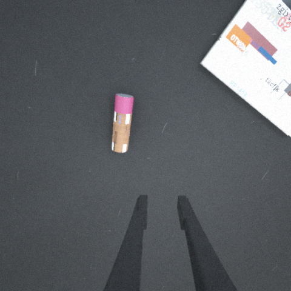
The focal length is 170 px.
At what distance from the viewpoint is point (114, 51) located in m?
0.192

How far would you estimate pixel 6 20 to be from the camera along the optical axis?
0.618ft

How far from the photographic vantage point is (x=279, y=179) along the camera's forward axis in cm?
24.4

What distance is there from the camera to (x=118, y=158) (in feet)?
0.817

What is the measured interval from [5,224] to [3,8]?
0.332m

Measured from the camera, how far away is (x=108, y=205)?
288mm

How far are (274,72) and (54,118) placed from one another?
0.875ft

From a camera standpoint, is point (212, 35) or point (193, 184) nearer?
point (212, 35)

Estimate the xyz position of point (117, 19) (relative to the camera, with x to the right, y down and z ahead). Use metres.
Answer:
(-0.029, -0.131, 0.179)

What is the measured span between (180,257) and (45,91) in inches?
14.32

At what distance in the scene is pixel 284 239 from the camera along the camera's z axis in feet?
0.968

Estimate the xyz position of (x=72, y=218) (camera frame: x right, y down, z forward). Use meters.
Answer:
(-0.127, 0.126, 0.306)

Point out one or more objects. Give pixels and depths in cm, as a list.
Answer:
- battery [122,122]: 20.4 cm
- book [284,59]: 17.3 cm

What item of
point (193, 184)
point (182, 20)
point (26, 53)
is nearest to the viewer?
point (182, 20)

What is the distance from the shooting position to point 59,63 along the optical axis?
7.96 inches

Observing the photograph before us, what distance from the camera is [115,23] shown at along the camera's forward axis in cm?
18.1

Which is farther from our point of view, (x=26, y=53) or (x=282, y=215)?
(x=282, y=215)

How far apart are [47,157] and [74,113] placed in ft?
0.275
